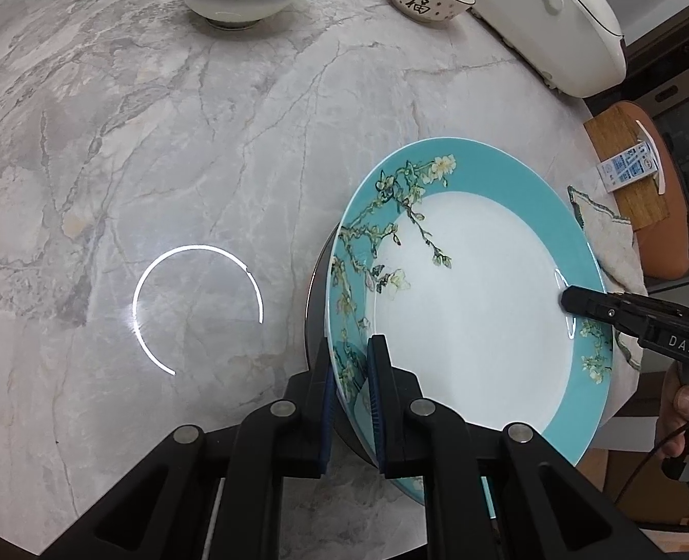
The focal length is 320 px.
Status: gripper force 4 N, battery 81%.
Is the surface at [289, 84] more distant from the camera than 0.4 metres? (Y/N) -> N
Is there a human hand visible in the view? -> Yes, part of a hand is visible at the right edge.
Between the top plate located at [470, 316] and the surface at [237, 129], which is nearer the lens? -> top plate located at [470, 316]
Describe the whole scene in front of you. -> Your black gripper is at the bottom of the view, by a tilted plate with a white centre and a turquoise, flower-patterned rim. Another black gripper reaches the plate from the right, with part of a person's hand near it. The grey marbled surface also holds a bowl, a small patterned cup and a white appliance near the top, with a cloth at the right.
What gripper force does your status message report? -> 4 N
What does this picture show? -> A turquoise-rimmed plate with a floral pattern is tilted up between black grippers above a grey marbled surface.
